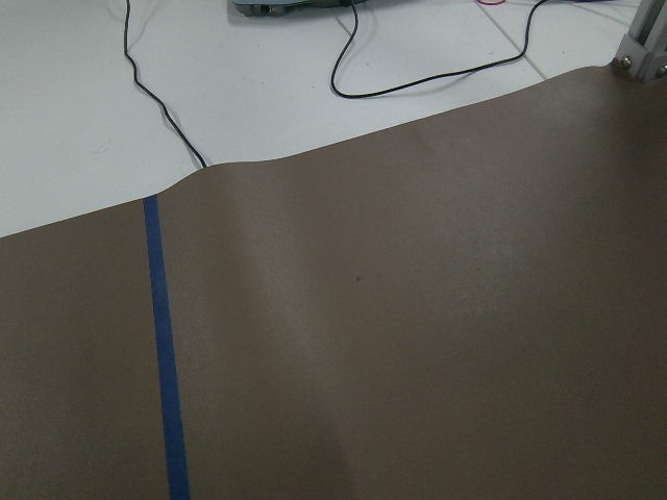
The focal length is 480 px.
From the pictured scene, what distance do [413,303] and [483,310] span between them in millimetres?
39

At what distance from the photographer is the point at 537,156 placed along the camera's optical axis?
0.333m

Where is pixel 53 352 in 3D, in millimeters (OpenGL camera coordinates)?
(-166, -59, -286)

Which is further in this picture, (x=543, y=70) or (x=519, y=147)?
(x=543, y=70)

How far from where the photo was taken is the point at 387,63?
1.886ft

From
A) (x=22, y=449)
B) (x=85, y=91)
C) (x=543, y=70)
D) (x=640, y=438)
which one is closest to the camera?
(x=640, y=438)

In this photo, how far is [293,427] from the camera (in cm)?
24.9

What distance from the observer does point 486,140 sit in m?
0.347

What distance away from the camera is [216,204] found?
1.106 feet

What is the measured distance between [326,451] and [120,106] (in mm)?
500

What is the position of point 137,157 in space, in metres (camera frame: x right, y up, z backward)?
(-0.213, 0.103, -0.525)

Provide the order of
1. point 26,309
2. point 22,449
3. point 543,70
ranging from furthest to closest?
1. point 543,70
2. point 26,309
3. point 22,449

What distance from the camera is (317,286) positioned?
29.4 cm

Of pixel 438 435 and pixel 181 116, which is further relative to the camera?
pixel 181 116

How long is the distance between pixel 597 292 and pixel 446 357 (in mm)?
96

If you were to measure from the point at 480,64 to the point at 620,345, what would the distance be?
15.92 inches

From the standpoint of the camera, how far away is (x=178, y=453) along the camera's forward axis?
247 mm

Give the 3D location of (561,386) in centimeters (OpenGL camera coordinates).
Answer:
(11.6, -6.9, -24.7)

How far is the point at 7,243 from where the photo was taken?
0.337m

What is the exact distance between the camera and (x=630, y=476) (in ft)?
0.727

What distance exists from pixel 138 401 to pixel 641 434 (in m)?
0.256

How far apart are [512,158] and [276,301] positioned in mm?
188
